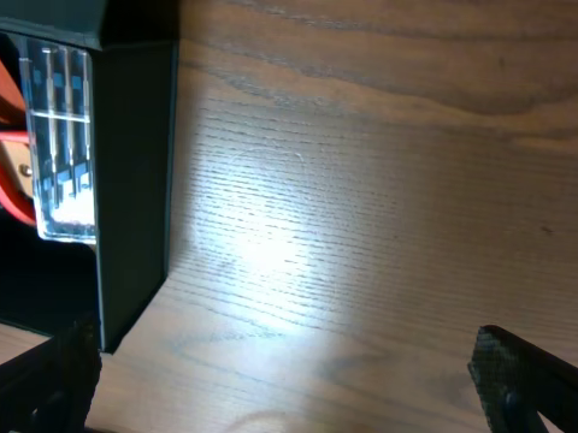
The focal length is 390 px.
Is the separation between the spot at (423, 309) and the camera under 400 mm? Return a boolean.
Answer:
True
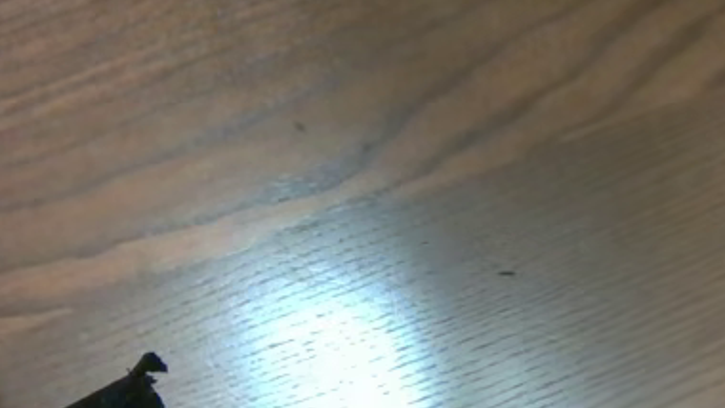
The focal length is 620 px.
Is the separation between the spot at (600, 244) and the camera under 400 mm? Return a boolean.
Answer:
True
